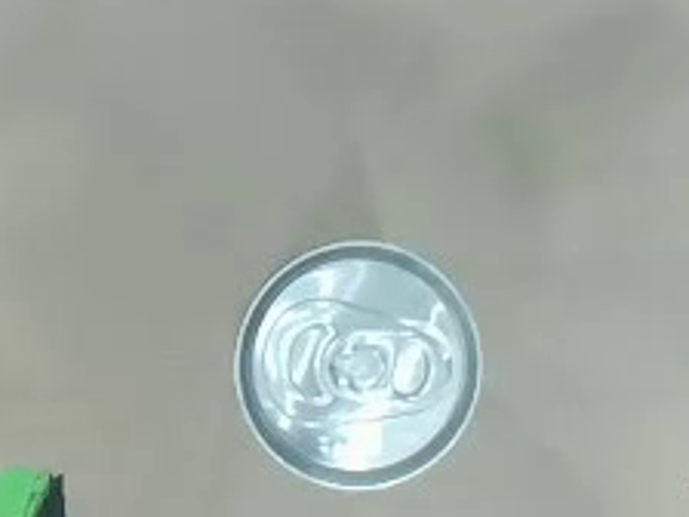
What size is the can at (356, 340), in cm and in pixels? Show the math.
Physical span ≈ 5.2 cm
Opposite edges: (356, 241), (356, 487)
Span in the image = 487 − 241 = 246 px
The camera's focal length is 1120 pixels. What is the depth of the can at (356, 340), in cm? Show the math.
Distance = focal length × physical span ÷ span in the image = 1120 × 5.2 ÷ 246 = 23.7 cm
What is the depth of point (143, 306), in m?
0.357
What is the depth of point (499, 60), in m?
0.369
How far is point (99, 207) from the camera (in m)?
0.360
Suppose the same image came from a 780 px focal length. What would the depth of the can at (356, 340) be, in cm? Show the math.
Distance = focal length × physical span ÷ span in the image = 780 × 5.2 ÷ 246 = 16.5 cm
